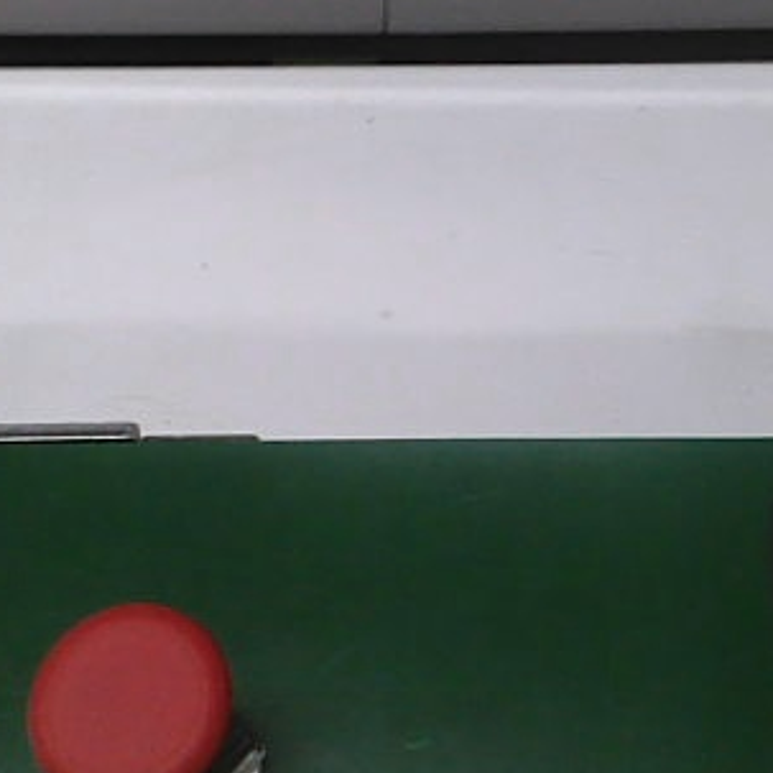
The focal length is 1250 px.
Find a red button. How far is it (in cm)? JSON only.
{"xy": [133, 687], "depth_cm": 24.7}
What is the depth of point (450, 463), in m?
0.341
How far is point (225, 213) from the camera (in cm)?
47.1
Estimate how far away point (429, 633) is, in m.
0.316
